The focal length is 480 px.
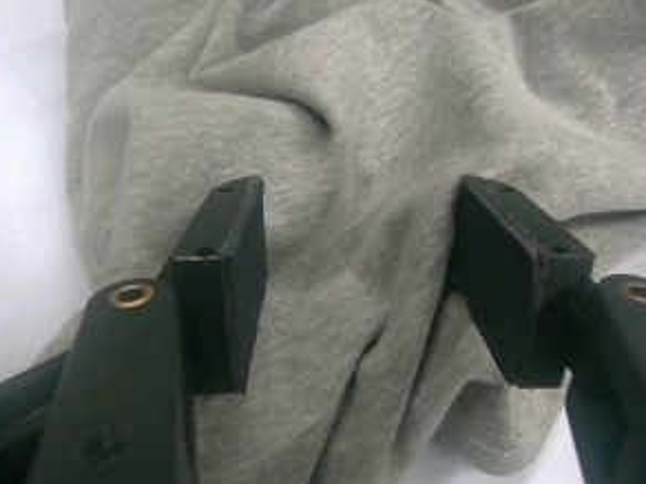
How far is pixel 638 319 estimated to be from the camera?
67 millimetres

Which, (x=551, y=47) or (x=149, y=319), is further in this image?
(x=551, y=47)

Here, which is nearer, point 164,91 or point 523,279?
point 523,279

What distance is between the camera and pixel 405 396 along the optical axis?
10.8 cm

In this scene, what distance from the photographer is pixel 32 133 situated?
17.1 cm

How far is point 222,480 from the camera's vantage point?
101mm

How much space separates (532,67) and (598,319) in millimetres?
128

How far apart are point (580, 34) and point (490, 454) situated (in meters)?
0.149

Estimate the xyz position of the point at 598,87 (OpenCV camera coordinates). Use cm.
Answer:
(9.8, -5.5, 16.7)

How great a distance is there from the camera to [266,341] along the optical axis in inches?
4.54

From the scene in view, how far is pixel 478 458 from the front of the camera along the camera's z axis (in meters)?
0.129

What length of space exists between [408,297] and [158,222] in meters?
0.062

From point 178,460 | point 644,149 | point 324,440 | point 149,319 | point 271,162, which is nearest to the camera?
point 178,460

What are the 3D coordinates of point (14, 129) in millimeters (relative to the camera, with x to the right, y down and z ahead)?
(-108, -40, 171)

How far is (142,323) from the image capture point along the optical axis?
0.232ft

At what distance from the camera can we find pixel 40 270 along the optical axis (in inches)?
5.82

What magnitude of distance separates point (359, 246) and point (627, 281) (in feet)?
0.210

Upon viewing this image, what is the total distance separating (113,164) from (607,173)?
5.70 inches

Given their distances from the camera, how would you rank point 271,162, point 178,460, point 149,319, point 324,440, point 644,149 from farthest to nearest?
point 644,149 → point 271,162 → point 324,440 → point 149,319 → point 178,460

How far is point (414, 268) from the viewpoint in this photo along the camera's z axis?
0.113 metres

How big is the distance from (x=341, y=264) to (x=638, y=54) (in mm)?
142

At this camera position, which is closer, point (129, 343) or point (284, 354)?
point (129, 343)

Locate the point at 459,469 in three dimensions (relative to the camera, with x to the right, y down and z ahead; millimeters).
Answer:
(39, 65, 135)
